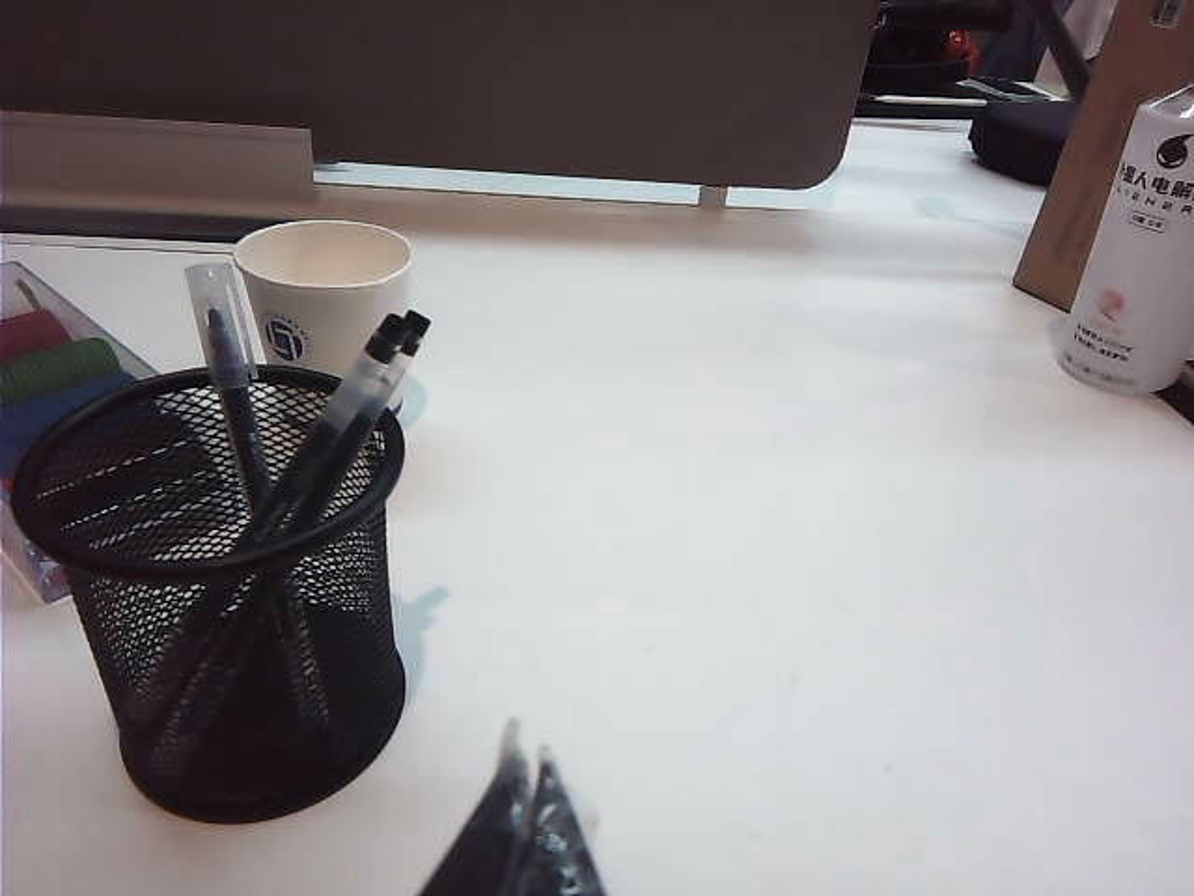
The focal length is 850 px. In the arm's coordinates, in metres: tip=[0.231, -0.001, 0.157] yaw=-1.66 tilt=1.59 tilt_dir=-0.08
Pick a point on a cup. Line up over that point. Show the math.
Cup: at (362, 266)
Where the gripper would land: below the image
Offset right in the image ~ -0.108 m
Offset up in the image ~ 0.311 m
Image right, in the arm's axes = (cos(yaw), sin(yaw)) = (cos(-1.66), sin(-1.66)) = (-0.089, -0.996)
Image up, in the arm's axes = (-sin(yaw), cos(yaw)) = (0.996, -0.089)
Move = offset right * image right + offset up * image up = -0.108 * (-0.089, -0.996) + 0.311 * (0.996, -0.089) = (0.319, 0.080) m
Goal = tip + move = (0.231, -0.001) + (0.319, 0.080) = (0.550, 0.079) m
Distance to move = sqrt(0.319**2 + 0.080**2) = 0.329 m
Lined up before moving (within 0.02 m)? 0.329 >= 0.02, so no
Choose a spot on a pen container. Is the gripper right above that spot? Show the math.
Pen container: at (250, 667)
Where the gripper would land: below the image
Offset right in the image ~ -0.076 m
Offset up in the image ~ 0.086 m
Image right, in the arm's axes = (cos(yaw), sin(yaw)) = (cos(-1.66), sin(-1.66)) = (-0.089, -0.996)
Image up, in the arm's axes = (-sin(yaw), cos(yaw)) = (0.996, -0.089)
Move = offset right * image right + offset up * image up = -0.076 * (-0.089, -0.996) + 0.086 * (0.996, -0.089) = (0.092, 0.068) m
Goal = tip + move = (0.231, -0.001) + (0.092, 0.068) = (0.323, 0.067) m
Distance to move = sqrt(0.092**2 + 0.068**2) = 0.114 m
Lined up (within 0.02 m)? 0.114 >= 0.02, so no
